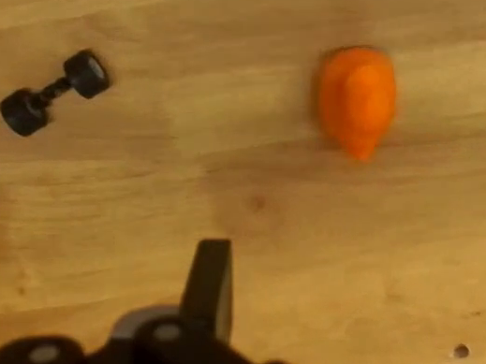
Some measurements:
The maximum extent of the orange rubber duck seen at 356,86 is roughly 2 inches.
